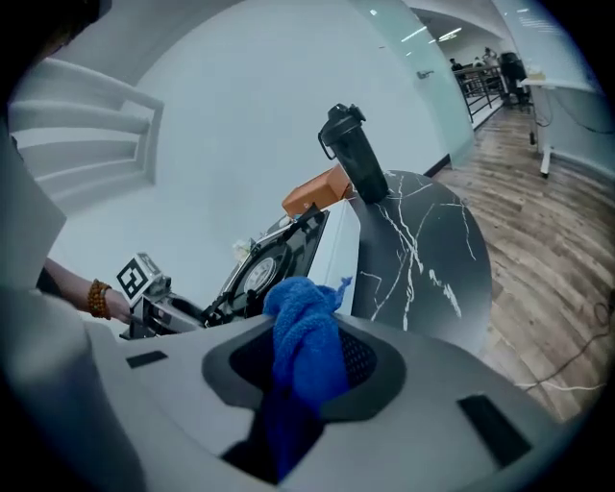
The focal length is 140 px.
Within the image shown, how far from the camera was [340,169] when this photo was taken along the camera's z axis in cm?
49.1

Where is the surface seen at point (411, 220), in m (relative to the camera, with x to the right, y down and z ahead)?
(0.174, -0.038, 0.211)

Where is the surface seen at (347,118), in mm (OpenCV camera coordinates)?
(72, -226, 209)

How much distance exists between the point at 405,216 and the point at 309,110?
3.660ft

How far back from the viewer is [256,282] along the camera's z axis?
0.707 feet

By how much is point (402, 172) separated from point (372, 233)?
23.3 cm

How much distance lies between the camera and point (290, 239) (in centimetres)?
23.1

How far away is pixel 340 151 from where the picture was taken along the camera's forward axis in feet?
0.87

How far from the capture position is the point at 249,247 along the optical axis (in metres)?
0.45

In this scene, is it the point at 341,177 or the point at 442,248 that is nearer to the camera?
the point at 442,248

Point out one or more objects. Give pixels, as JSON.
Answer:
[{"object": "blue cloth", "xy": [303, 322]}]

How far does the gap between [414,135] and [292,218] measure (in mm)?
1542

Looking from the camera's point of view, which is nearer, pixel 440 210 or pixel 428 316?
pixel 428 316

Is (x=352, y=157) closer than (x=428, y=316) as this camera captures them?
No

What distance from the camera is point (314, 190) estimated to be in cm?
45.3

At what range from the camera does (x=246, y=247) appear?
446 mm

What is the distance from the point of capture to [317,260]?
0.15 m

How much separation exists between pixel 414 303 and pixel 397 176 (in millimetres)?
339
